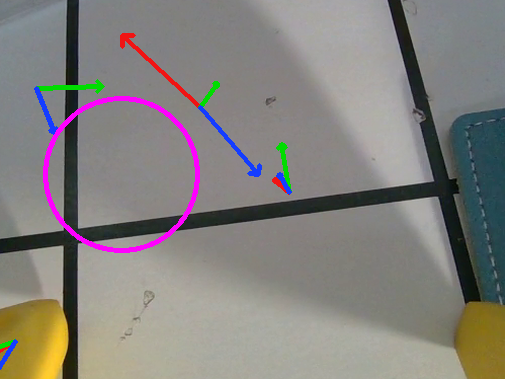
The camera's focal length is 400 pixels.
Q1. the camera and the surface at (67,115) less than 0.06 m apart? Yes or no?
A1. no

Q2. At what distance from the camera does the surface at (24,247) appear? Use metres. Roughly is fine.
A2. 0.11 m

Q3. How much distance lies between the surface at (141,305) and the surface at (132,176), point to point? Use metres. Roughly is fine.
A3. 0.03 m

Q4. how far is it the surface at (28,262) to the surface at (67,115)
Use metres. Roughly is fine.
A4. 0.04 m

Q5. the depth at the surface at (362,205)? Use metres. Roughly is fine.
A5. 0.10 m

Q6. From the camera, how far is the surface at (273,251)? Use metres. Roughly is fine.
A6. 0.10 m

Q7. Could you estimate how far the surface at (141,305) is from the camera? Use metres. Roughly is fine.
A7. 0.10 m

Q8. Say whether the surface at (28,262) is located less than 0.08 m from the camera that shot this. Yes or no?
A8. no

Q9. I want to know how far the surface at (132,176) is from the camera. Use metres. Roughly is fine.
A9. 0.11 m

